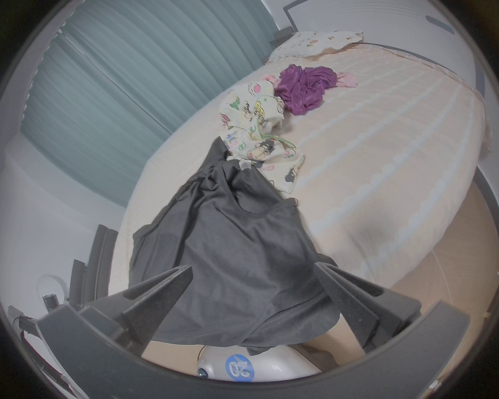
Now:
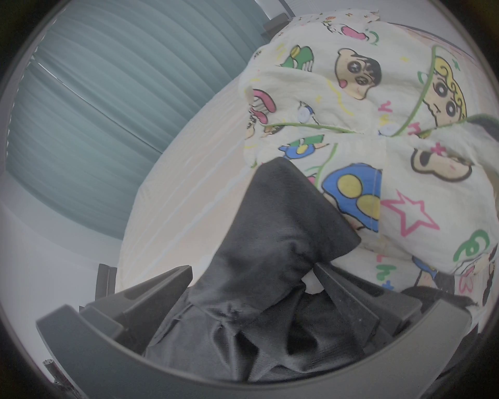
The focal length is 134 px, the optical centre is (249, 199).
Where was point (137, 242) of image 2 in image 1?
[150, 189]
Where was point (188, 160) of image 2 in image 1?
[195, 139]
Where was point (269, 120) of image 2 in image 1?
[228, 124]
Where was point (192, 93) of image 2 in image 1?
[203, 87]
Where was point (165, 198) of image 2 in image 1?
[177, 160]
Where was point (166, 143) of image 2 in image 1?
[176, 126]
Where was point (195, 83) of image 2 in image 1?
[207, 80]
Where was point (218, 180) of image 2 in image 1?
[208, 148]
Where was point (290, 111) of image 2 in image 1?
[233, 121]
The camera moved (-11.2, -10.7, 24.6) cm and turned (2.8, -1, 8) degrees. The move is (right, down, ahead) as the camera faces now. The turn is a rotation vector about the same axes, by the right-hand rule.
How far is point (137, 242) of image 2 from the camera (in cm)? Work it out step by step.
Match in image 1: (150, 189)
Lens distortion: too large to triangulate
Depth ≈ 39.4 cm
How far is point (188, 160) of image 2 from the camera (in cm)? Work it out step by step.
Match in image 1: (195, 139)
Lens distortion: too large to triangulate
Depth ≈ 37.1 cm
